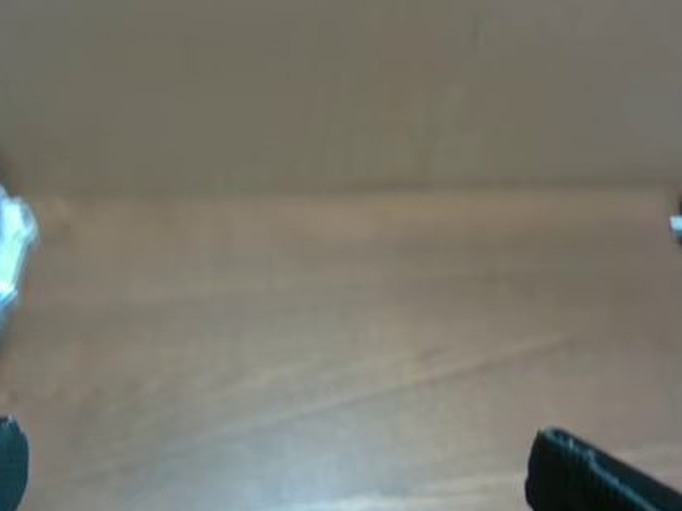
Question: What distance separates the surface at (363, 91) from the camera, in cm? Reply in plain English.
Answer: The range from the camera to the surface at (363, 91) is 58.2 cm.

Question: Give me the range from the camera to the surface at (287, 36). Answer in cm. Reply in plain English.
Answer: Relative to the camera, the surface at (287, 36) sits at a depth of 50.9 cm.

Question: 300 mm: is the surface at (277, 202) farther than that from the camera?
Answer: Yes.

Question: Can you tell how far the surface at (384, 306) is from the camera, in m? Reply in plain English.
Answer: Looking through the camera, the surface at (384, 306) is about 0.540 m away.

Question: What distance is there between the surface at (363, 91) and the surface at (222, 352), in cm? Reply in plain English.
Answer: The surface at (222, 352) lies at a distance from the surface at (363, 91) of about 31.8 cm.

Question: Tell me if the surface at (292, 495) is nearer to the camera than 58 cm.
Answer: Yes.

